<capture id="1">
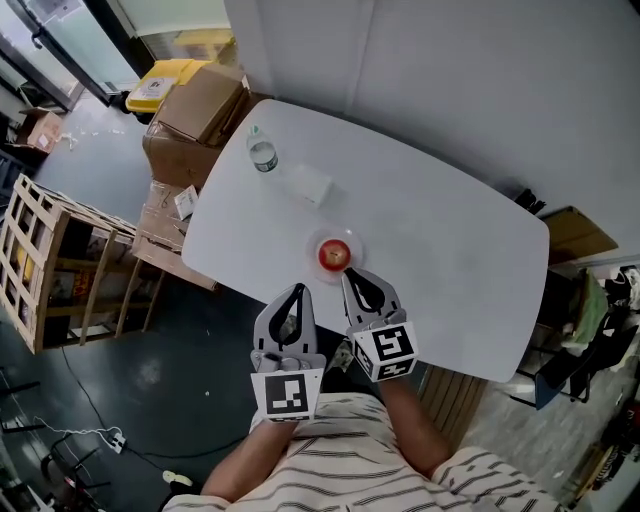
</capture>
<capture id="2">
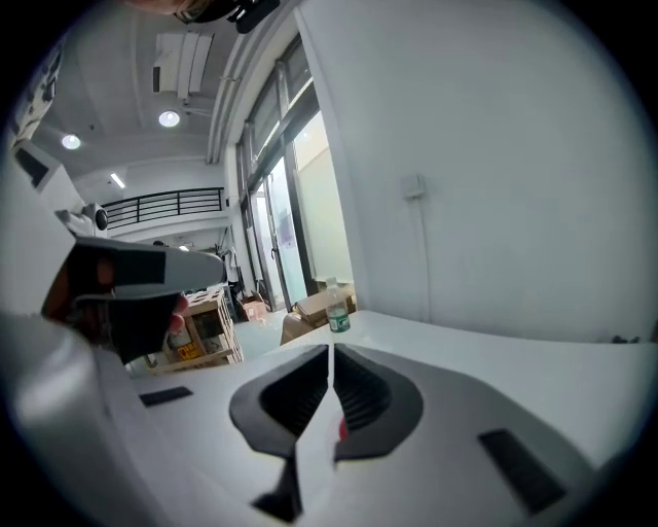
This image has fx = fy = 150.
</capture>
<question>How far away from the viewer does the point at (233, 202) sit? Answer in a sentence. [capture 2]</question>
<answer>The depth of the point at (233, 202) is 3.43 metres.</answer>
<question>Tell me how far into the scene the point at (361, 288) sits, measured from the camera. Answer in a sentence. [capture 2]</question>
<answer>Seen from the camera, the point at (361, 288) lies at a depth of 0.77 metres.</answer>
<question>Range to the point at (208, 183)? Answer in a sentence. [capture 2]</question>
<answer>From the lens, the point at (208, 183) is about 3.82 metres away.</answer>
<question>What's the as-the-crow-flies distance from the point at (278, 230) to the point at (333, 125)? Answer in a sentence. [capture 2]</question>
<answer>The distance separating the point at (278, 230) and the point at (333, 125) is roughly 1.69 metres.</answer>
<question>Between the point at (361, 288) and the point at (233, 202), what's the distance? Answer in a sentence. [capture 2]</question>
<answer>Going straight from the point at (361, 288) to the point at (233, 202) covers 4.09 metres.</answer>
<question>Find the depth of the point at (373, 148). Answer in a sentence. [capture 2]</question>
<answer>By my estimate, the point at (373, 148) is 0.58 metres from the camera.</answer>
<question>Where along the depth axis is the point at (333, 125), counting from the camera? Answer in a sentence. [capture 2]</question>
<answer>The distance between the lens and the point at (333, 125) is 0.68 metres.</answer>
